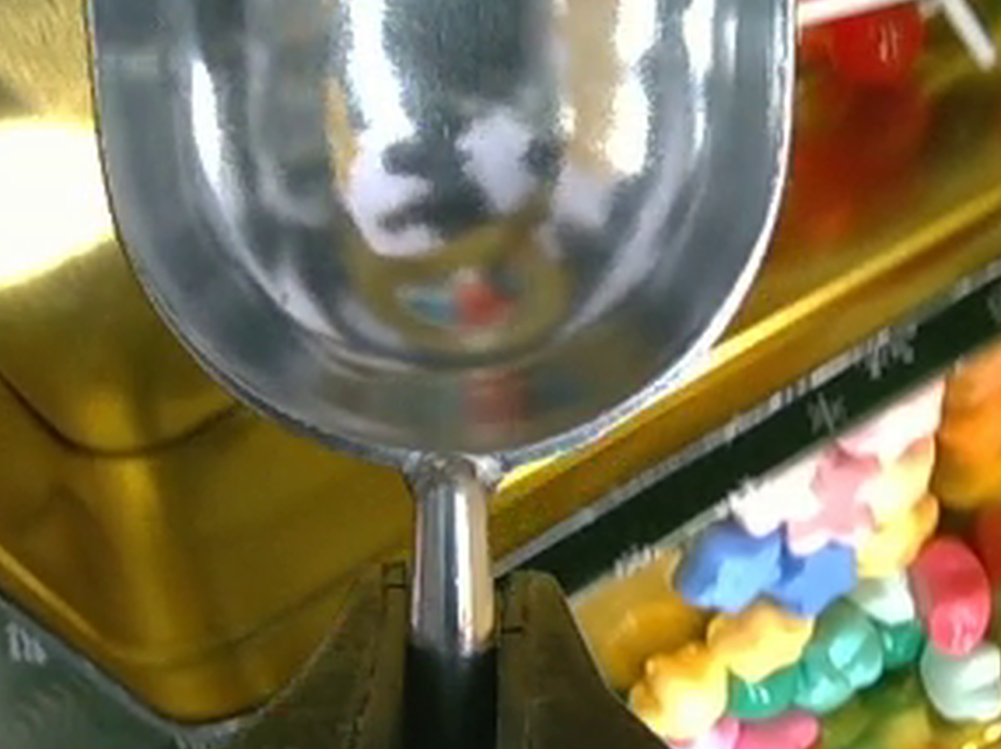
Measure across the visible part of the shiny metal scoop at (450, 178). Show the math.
Real size ≈ 5.7 cm
Edge pixels: (110, 178), (778, 178)
Apparent size = 778 − 110 = 668 px
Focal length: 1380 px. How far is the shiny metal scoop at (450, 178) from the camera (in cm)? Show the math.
Distance from the camera = focal length × real size ÷ apparent size = 1380 × 5.7 ÷ 668 = 11.8 cm
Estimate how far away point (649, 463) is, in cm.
17.1
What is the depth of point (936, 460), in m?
0.28
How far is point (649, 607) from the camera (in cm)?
28.5
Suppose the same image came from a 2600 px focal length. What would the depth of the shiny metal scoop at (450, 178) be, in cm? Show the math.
Distance from the camera = focal length × real size ÷ apparent size = 2600 × 5.7 ÷ 668 = 22.2 cm
